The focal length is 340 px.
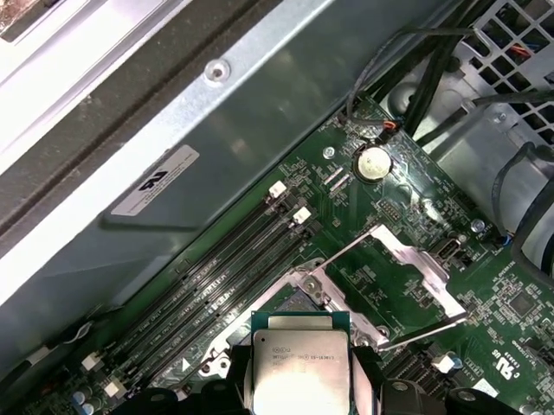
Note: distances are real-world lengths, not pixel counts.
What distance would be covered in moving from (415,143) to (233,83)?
175 mm

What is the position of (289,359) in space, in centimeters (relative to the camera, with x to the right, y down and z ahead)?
(0.6, 6.5, 15.0)

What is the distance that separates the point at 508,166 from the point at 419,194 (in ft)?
0.223

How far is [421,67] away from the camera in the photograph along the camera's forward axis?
0.229m

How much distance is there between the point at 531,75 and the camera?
0.617 ft

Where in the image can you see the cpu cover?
(422, 266)

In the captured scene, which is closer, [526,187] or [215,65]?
[215,65]

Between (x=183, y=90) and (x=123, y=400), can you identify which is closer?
(x=183, y=90)

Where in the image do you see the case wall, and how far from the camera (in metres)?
(216,156), 0.124 metres

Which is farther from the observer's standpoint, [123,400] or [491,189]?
[491,189]

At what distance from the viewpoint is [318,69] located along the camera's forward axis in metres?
0.127

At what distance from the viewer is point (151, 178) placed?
99 millimetres

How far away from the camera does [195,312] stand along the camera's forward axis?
211 millimetres

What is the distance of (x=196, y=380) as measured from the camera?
0.209m

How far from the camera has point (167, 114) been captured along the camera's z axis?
0.065 m

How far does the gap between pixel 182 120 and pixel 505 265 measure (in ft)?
0.710

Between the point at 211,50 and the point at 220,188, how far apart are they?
108 mm

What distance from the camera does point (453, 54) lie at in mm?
223

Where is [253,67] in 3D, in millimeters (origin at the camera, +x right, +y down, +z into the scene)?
(-4, -28, 66)
